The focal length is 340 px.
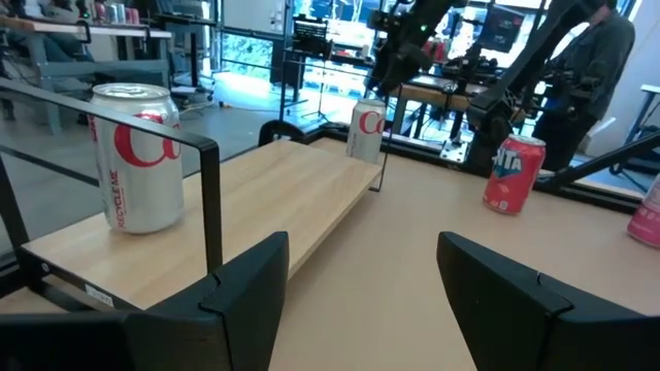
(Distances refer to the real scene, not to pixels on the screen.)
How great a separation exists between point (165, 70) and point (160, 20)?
1.469 feet

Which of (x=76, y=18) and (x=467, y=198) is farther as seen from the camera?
(x=76, y=18)

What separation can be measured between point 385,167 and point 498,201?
8.90 inches

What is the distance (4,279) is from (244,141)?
247.4cm

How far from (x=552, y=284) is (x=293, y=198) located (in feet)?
1.160

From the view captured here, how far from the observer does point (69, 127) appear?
97.58 inches

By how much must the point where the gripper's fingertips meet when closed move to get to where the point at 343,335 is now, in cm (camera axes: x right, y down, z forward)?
(-0.1, 11.1, 18.5)

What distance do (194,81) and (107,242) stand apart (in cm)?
366.1

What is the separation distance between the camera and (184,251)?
292mm

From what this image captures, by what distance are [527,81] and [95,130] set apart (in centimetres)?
71.5

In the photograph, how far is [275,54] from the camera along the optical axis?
3774 mm

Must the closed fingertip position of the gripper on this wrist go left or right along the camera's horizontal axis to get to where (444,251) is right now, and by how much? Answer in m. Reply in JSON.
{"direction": "right", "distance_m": 0.024}

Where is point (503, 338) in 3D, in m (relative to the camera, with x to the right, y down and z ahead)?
(0.037, 0.033, 0.072)

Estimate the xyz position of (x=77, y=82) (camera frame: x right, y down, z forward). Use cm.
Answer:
(-192.4, -79.8, 248.5)

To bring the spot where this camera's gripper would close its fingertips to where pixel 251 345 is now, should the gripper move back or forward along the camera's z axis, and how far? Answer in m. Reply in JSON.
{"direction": "back", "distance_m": 0.038}

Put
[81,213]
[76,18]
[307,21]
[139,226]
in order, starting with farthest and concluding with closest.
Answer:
[307,21] → [76,18] → [81,213] → [139,226]

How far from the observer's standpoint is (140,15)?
2.781 meters

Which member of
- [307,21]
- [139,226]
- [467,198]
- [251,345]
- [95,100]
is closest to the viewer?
[251,345]

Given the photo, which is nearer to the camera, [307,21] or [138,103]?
[138,103]

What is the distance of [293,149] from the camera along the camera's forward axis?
0.564 m

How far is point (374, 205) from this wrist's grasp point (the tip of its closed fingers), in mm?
423

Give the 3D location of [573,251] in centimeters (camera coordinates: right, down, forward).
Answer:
(34.4, 9.0, 47.2)

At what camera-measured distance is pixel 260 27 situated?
366.2cm

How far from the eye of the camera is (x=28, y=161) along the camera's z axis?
6.138ft

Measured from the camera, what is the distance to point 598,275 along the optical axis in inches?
16.77

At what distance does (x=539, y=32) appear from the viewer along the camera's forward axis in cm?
62.9

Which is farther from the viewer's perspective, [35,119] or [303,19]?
[303,19]
